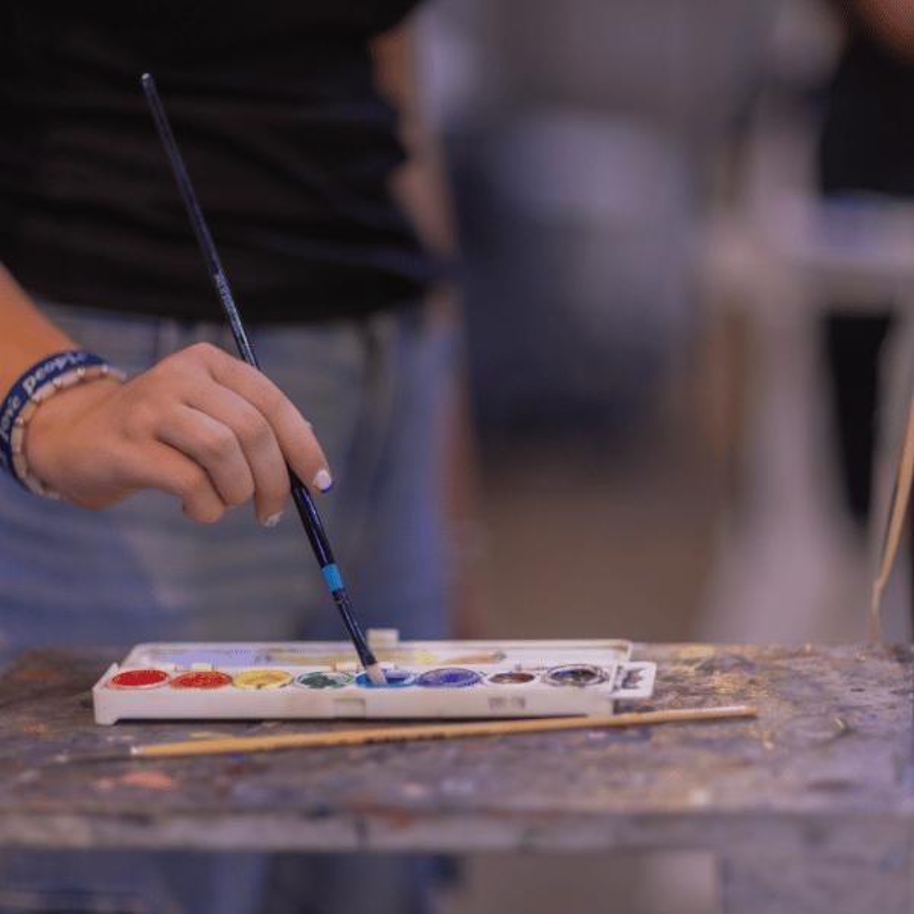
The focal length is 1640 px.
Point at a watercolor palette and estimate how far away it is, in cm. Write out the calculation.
Position in the image: (358, 698)
Endpoints: (93, 689), (655, 671)
Size in pixels = √((655 − 93)² + (689 − 671)²) = 562 px
Actual size ≈ 18.6 cm
Distance = focal length × actual size ÷ size in pixels = 1640 × 18.6 ÷ 562 = 54.3 cm
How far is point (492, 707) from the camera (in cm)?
52.4
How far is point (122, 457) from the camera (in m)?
0.536
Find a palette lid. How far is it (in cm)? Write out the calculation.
Position in the image: (383, 652)
Endpoints: (127, 657), (629, 652)
Size in pixels = √((629 − 127)² + (657 − 652)²) = 502 px
Actual size ≈ 17.7 cm
Distance = focal length × actual size ÷ size in pixels = 1640 × 17.7 ÷ 502 = 57.8 cm
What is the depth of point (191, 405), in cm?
53.5
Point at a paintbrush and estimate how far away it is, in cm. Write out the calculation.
Position in the image: (407, 736)
Endpoints: (54, 760), (754, 712)
Size in pixels = √((754 − 54)² + (760 − 712)²) = 702 px
Actual size ≈ 21.9 cm
Distance = focal length × actual size ÷ size in pixels = 1640 × 21.9 ÷ 702 = 51.2 cm
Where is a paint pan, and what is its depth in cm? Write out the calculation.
Position in the image: (575, 675)
Endpoints: (546, 675), (605, 674)
Size in pixels = √((605 − 546)² + (675 − 674)²) = 59 px
Actual size ≈ 2.0 cm
Distance = focal length × actual size ÷ size in pixels = 1640 × 2.0 ÷ 59 = 55.6 cm
